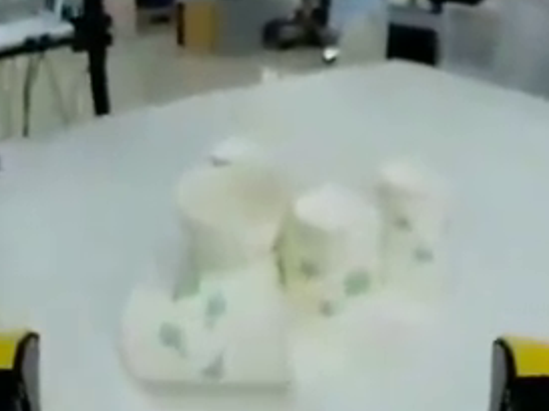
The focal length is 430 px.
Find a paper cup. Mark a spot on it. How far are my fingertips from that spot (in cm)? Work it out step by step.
Where the fingertips would meet: pixel (297, 327), depth ≈ 12.8 cm
Paper cup: pixel (330, 232), depth ≈ 22.5 cm
Ahead = object depth − fingertip depth = 22.5 − 12.8 = 9.7 cm
Right of the fingertips ≈ 2.6 cm
Down from the fingertips ≈ -1.2 cm
Distance = √(ahead² + right² + down²) = √(9.7² + 2.6² + (-1.2)²) = 10.1 cm
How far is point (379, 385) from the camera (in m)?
0.214
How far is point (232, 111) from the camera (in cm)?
68.9
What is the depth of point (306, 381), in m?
0.220
